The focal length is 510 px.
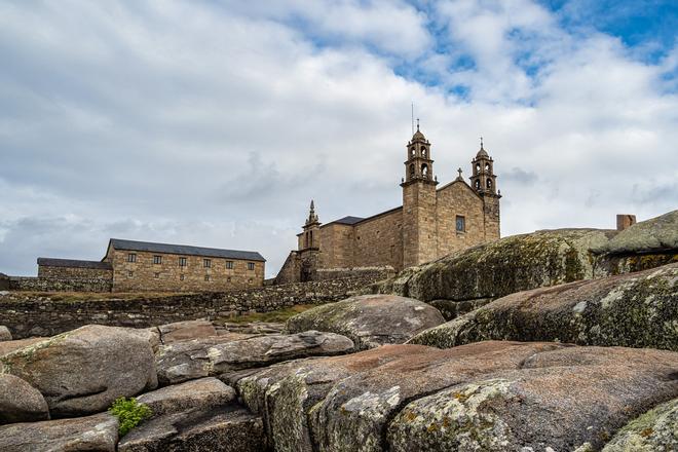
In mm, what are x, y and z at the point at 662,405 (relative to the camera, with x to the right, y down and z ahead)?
(2025, 1123, 3209)

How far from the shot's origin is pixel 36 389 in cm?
768

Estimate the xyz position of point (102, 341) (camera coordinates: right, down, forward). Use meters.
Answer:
(-3.89, 1.90, 8.41)

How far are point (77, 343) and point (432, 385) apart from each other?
6.34m

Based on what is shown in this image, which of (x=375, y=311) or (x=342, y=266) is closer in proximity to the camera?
(x=375, y=311)

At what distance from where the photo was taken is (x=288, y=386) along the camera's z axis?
645cm

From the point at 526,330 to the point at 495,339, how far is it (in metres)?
0.52

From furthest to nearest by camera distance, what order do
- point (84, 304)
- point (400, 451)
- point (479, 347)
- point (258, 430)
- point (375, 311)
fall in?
point (84, 304), point (375, 311), point (258, 430), point (479, 347), point (400, 451)

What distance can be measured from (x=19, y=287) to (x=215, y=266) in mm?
21864

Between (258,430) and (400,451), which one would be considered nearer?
(400,451)

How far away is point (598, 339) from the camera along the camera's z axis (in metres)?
5.54

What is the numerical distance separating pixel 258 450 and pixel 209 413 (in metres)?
1.25

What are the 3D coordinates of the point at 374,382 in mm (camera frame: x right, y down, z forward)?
(336, 1483, 4848)

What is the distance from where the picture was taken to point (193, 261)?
212 ft

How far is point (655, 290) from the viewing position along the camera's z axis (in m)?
5.30

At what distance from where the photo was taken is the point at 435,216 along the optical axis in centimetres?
5241

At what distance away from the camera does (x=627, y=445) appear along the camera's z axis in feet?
9.41

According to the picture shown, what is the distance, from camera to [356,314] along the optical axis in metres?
10.7

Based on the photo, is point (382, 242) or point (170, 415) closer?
point (170, 415)

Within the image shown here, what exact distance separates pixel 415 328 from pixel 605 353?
5.51 metres

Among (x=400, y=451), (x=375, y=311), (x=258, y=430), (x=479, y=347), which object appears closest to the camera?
(x=400, y=451)

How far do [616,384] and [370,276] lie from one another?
29103 millimetres

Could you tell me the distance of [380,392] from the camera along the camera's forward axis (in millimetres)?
4492
